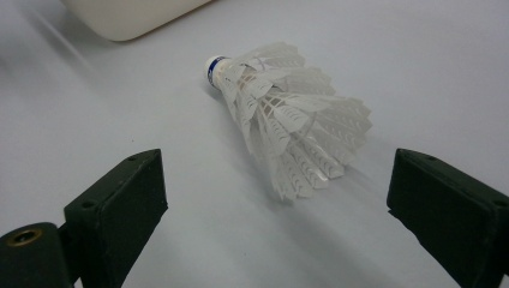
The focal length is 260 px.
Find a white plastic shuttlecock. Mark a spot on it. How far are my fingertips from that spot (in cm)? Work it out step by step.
Where the fingertips would meet: at (274, 158), depth ~ 11.2 cm
White plastic shuttlecock: at (276, 81), depth ~ 14.5 cm
Ahead = object depth - fingertip depth = 14.5 - 11.2 = 3.3 cm
Right of the fingertips ~ 0.4 cm
Down from the fingertips ~ -4.1 cm
Total distance = sqrt(ahead**2 + right**2 + down**2) = sqrt(3.3**2 + 0.4**2 + (-4.1)**2) = 5.3 cm
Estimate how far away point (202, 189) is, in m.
0.162
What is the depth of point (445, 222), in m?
0.072
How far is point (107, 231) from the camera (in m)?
0.061
